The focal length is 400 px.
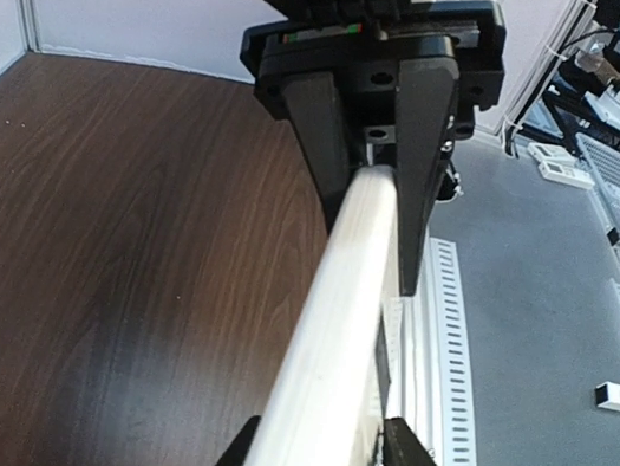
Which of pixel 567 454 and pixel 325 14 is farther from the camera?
pixel 567 454

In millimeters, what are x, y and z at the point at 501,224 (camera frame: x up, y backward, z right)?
(13, -564, 294)

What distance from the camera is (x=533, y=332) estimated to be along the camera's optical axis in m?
0.45

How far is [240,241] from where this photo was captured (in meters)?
0.45

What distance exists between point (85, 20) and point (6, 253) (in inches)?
20.65

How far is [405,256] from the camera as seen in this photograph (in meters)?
0.12

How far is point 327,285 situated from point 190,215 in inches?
15.65

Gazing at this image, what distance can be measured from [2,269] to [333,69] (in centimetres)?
42.9

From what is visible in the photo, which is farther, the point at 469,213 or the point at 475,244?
the point at 469,213

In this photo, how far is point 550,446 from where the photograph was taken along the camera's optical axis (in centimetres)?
35.3

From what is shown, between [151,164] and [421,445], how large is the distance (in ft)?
1.64

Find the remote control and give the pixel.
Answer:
(343, 287)

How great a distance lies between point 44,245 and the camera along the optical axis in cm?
38.6

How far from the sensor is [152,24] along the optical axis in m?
0.63

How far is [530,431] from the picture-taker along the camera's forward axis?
363mm

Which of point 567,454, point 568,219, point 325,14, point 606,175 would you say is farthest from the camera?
point 606,175

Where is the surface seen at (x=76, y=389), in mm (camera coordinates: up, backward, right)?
(-145, -306, -217)

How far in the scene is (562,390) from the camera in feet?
1.31
